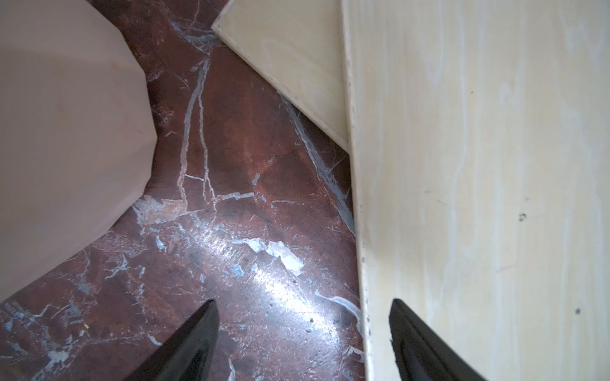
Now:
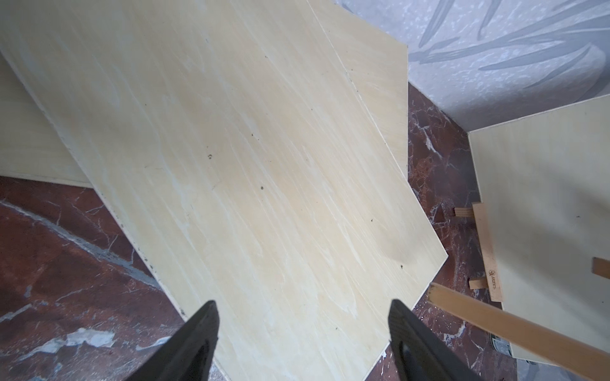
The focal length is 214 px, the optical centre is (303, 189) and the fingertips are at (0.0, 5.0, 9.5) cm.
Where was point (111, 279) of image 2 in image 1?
[321, 206]
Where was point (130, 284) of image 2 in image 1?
[334, 222]
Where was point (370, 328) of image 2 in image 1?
out of view
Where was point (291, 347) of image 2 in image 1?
out of view
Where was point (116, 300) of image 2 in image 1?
[317, 231]
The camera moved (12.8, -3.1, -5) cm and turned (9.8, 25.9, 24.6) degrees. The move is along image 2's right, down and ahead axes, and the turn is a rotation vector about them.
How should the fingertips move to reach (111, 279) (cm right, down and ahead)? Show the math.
In image 1: (321, 206)
Lens distortion: small
With the camera's turn undone = (321, 206) rotated by (-9.8, -25.9, -24.6) degrees = (237, 257)
Shift in x = 237 − 111 = 126 px
Pixels from centre = 237 − 303 = -66 px
Depth = (focal length × move right − pixels from centre × move ahead) / shift = (214 × 12.8 − (-66) × (-5)) / 126 = (2739.2 − 330) / 126 = 2409.2 / 126 = 19.1 cm
Right of the camera ≈ -17.2 cm
Down from the camera ≈ 7.6 cm
Offset = (right, down, depth) − fingertips = (-17.2, 7.6, 19.1) − (0.0, 5.0, 9.5) = (-17.2, 2.6, 9.6) cm
Between the fingers? no
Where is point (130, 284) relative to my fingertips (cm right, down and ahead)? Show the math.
In image 1: (334, 222)
Lens distortion: small
With the camera's turn undone = (334, 222) rotated by (-9.8, -25.9, -24.6) degrees = (257, 266)
Shift in x = 257 − 130 = 127 px
Pixels from centre = 257 − 303 = -46 px
Depth = (focal length × move right − pixels from centre × move ahead) / shift = (214 × 12.8 − (-46) × (-5)) / 127 = (2739.2 − 230) / 127 = 2509.2 / 127 = 19.8 cm
Right of the camera ≈ -16.1 cm
Down from the camera ≈ 8.3 cm
Offset = (right, down, depth) − fingertips = (-16.1, 8.3, 19.8) − (0.0, 5.0, 9.5) = (-16.1, 3.3, 10.3) cm
Between the fingers? no
